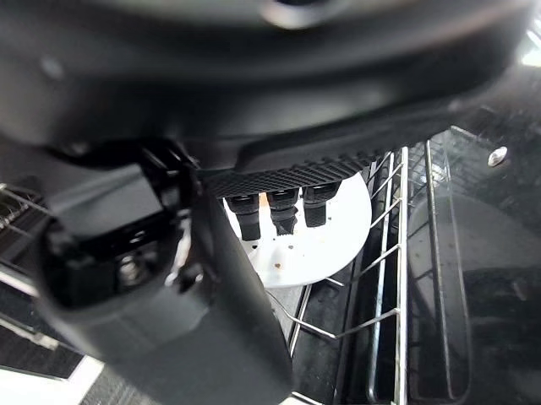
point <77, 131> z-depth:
4.5 centimeters
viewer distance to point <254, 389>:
10.4 centimeters
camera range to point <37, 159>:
4.5 centimeters
